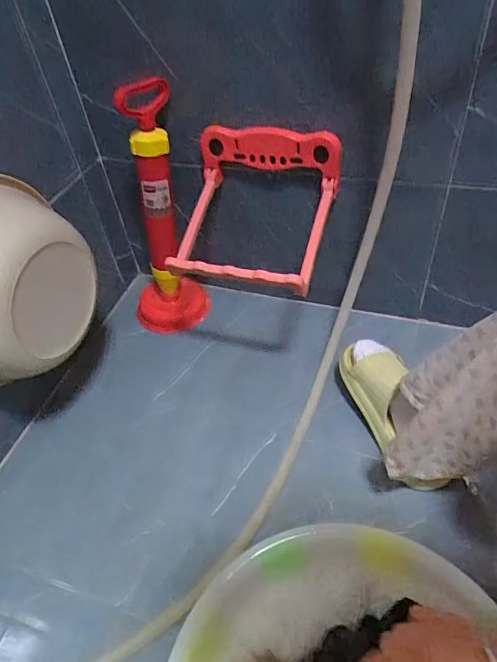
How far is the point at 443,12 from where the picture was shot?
528mm

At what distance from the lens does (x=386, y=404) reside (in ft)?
2.276

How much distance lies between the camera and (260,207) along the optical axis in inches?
33.75

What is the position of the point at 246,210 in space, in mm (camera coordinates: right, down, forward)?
(-3, -224, 867)

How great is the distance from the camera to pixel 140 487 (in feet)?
2.344

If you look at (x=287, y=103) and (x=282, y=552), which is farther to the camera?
(x=287, y=103)

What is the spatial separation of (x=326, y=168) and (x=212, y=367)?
39.3 cm

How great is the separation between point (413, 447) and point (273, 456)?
25.0 cm

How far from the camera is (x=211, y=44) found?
0.660 meters

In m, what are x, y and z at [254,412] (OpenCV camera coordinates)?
(0.010, 0.137, 0.789)

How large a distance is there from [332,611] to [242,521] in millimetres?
179

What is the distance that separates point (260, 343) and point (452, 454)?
1.390 ft

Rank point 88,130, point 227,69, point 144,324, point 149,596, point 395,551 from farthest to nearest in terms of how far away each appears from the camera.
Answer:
point 144,324
point 88,130
point 227,69
point 149,596
point 395,551

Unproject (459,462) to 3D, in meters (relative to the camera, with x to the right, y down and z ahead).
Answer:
(0.255, 0.159, 0.565)

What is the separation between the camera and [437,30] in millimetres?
540

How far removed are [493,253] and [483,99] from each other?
241 millimetres

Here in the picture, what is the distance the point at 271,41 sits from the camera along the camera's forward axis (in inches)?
23.60

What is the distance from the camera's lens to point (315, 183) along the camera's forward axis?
772mm

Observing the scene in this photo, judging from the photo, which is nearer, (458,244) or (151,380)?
(458,244)

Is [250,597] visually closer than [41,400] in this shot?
Yes

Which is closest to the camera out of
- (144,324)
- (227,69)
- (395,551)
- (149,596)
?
(395,551)

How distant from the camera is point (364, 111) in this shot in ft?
3.193

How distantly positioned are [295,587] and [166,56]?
2.490ft
